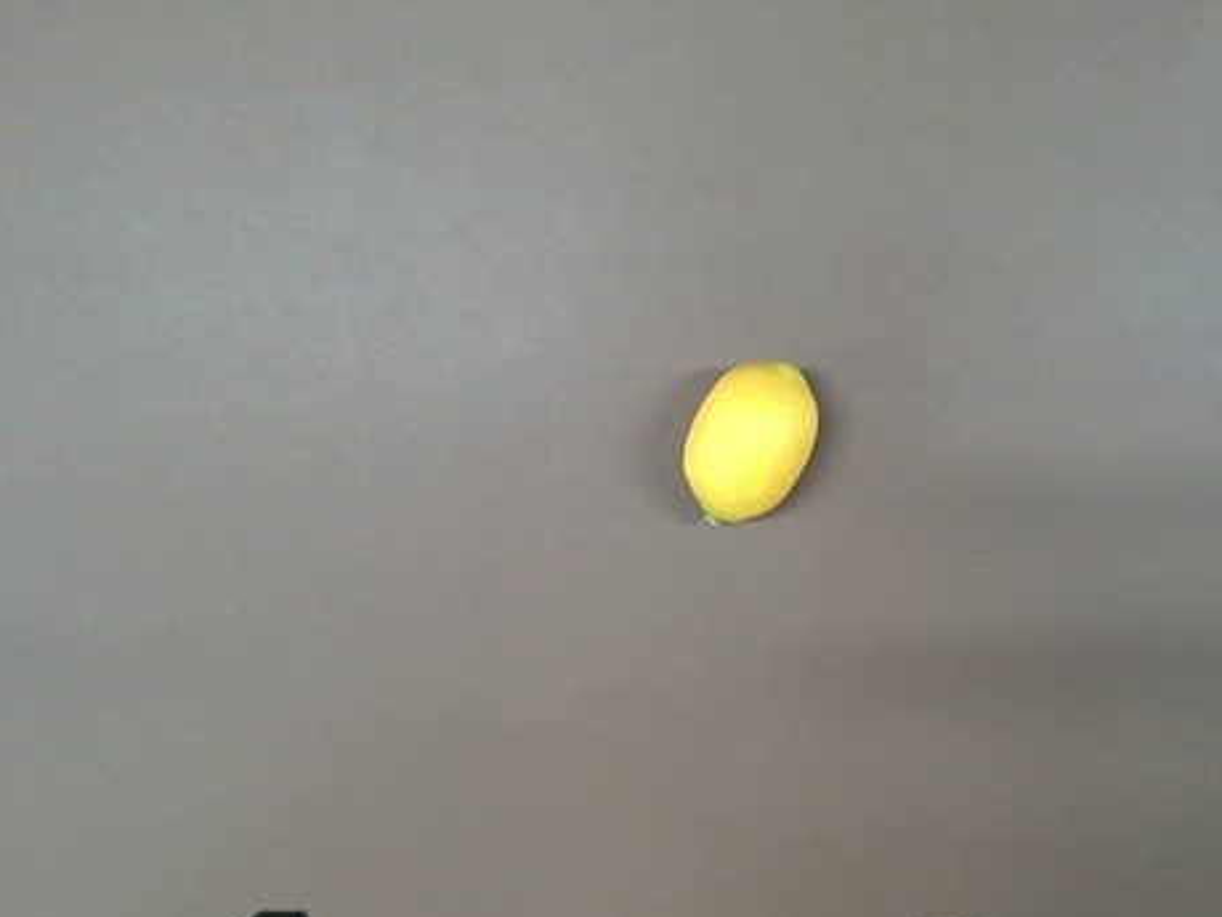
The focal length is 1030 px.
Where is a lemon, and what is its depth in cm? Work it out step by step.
Pixel: (758, 418)
Edges: (710, 522), (788, 365)
Size in pixels = sqrt((788 - 710)^2 + (522 - 365)^2) = 175 px
Actual size ≈ 9.1 cm
Depth = focal length * actual size / size in pixels = 1030 * 9.1 / 175 = 53.6 cm
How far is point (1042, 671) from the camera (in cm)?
59.5
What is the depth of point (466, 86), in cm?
54.6
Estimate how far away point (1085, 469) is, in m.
0.571
